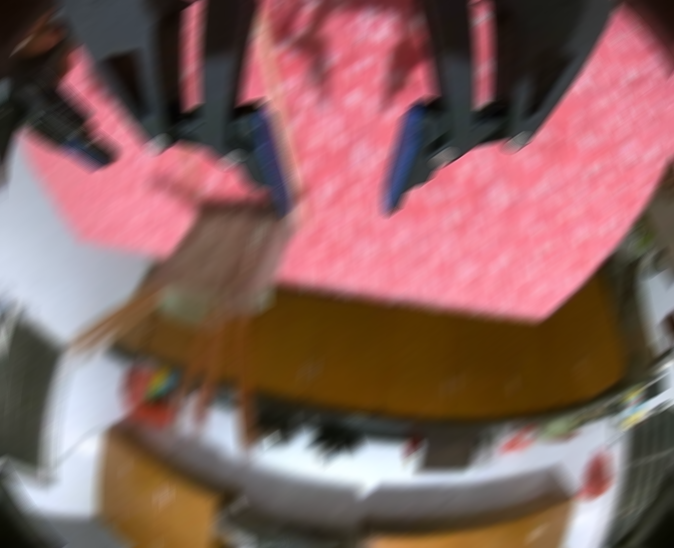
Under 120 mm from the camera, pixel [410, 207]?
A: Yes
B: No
B: No
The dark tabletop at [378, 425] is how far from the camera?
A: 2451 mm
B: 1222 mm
B: 1222 mm
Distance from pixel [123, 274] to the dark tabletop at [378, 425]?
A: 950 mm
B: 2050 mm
B: 2050 mm
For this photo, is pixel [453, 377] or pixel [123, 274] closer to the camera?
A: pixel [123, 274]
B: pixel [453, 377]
B: pixel [453, 377]
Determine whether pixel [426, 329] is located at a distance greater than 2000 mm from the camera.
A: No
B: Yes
A: No
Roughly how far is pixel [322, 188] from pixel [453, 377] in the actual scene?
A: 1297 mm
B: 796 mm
A: 1297 mm
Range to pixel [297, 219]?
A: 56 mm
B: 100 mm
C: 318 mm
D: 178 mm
C: 318 mm
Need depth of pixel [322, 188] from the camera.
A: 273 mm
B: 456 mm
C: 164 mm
A: 273 mm
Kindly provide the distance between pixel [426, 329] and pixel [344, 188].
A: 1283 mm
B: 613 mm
A: 1283 mm
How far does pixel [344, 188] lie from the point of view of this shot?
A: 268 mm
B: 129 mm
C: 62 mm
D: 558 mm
A: 268 mm
